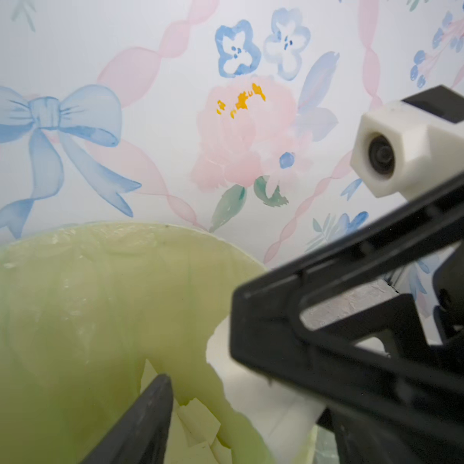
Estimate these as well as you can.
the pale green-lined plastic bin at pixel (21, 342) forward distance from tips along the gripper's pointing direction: 9.3 cm
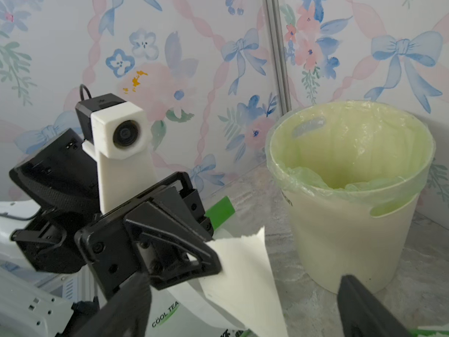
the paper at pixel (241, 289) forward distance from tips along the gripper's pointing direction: 3.8 cm
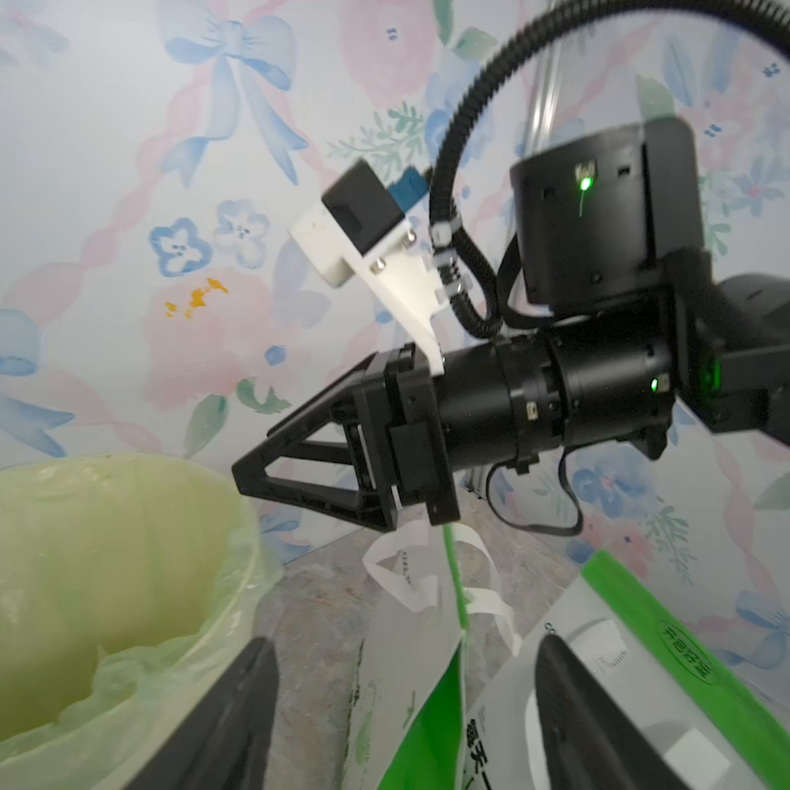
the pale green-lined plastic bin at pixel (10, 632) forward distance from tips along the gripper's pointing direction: 18.2 cm
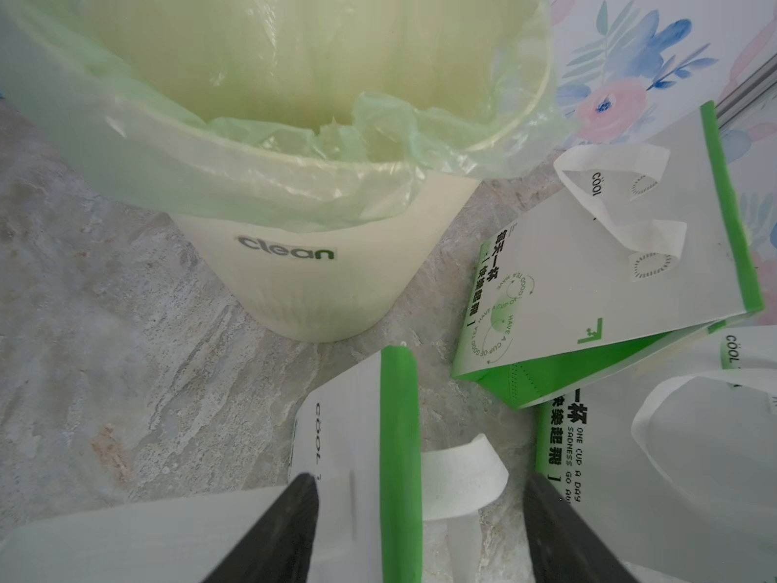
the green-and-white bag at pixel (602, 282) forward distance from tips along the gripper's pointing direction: 18.0 cm
